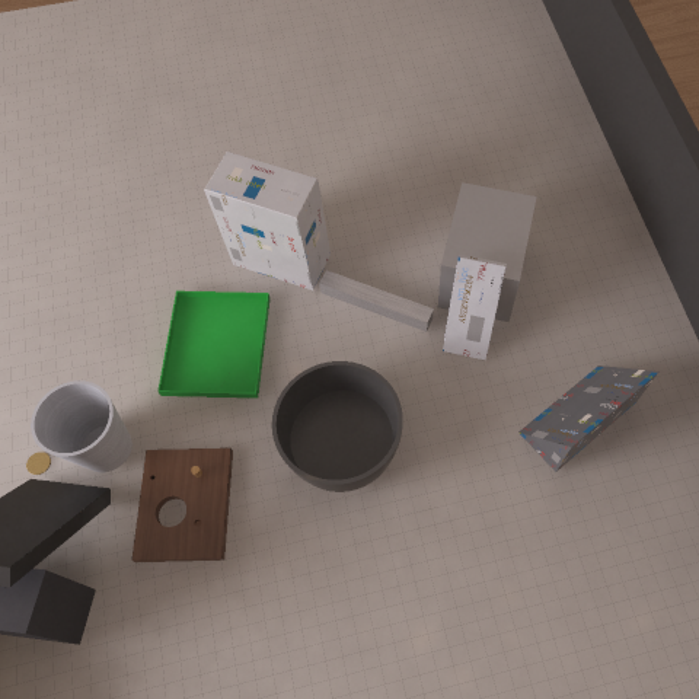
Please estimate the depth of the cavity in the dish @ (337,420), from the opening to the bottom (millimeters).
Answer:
50 millimeters
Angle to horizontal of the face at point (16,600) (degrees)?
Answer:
0°
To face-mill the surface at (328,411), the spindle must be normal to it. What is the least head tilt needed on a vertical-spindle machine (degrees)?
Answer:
0°
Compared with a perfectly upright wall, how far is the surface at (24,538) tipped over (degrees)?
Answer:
36°
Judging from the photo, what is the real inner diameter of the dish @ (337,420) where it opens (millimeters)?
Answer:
117 millimeters
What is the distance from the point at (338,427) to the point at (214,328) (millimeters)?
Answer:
180 millimeters
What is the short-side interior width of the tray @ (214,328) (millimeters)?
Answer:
98 millimeters
